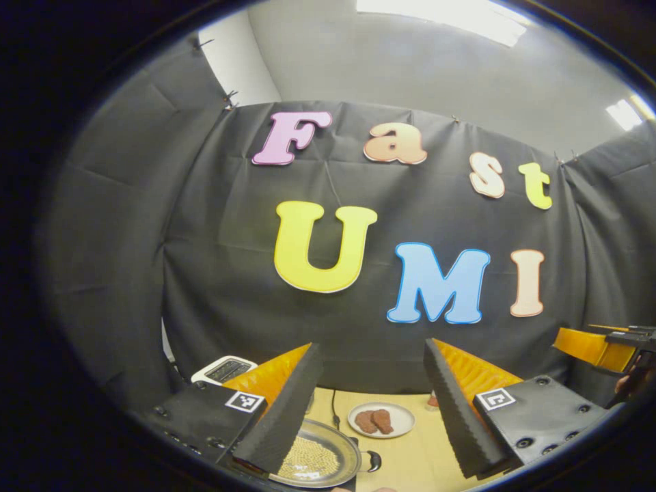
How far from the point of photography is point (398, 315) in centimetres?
66.1

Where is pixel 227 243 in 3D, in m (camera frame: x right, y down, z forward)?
(-0.380, -0.011, 0.764)

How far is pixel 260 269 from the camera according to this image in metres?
0.739

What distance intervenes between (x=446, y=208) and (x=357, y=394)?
85.4cm

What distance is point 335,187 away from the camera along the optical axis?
2.453 feet

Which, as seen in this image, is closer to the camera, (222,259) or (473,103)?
(222,259)

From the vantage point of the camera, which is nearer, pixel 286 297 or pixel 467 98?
pixel 286 297

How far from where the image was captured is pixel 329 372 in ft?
2.225

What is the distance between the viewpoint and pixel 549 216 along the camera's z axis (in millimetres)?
593

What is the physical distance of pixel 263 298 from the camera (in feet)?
2.390

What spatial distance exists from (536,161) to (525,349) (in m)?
1.057

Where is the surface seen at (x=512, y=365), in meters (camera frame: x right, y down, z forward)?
(0.751, 0.598, 0.540)

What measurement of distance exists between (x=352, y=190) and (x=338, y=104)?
0.534 m

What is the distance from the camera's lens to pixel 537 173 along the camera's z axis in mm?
626

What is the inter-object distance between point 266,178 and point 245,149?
0.713 ft

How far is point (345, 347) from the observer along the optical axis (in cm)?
68.1
